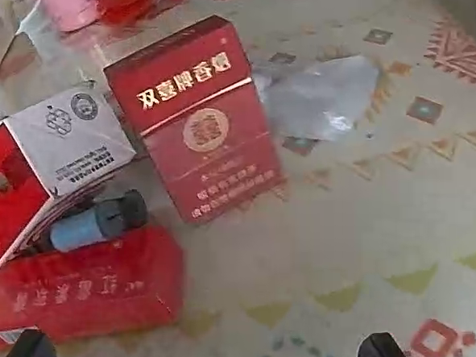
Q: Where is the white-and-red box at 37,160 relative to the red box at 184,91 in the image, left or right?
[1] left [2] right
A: [1]
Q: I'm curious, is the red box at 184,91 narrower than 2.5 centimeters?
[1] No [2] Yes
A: [1]
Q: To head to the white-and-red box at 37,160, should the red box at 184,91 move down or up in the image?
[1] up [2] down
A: [2]
